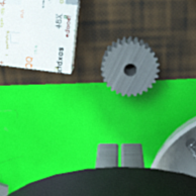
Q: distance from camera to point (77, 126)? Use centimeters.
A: approx. 21.0 centimeters
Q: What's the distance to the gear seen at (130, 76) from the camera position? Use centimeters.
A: approx. 17.7 centimeters
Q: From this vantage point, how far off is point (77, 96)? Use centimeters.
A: approx. 20.0 centimeters
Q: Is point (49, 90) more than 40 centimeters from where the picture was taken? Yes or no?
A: no
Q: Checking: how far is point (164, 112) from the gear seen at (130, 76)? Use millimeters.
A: approx. 43 millimeters
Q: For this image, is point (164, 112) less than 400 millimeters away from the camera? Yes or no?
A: yes
